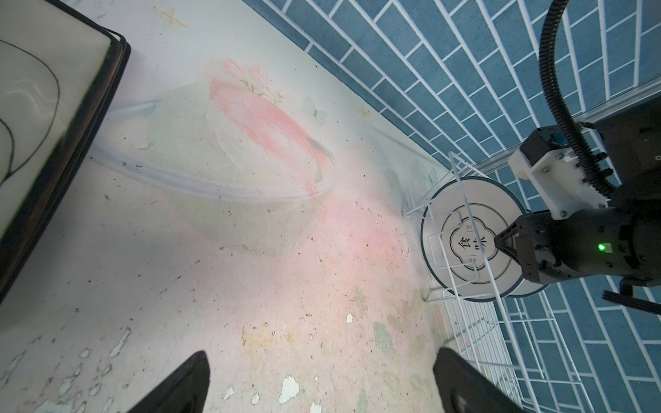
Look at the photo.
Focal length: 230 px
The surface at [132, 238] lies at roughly 6.7 inches from the camera.
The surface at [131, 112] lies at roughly 7.7 inches from the camera.
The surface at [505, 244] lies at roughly 11.7 inches from the camera.
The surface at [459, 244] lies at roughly 15.2 inches from the camera.
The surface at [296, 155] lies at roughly 12.0 inches from the camera.
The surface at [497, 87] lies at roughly 19.9 inches from the camera.
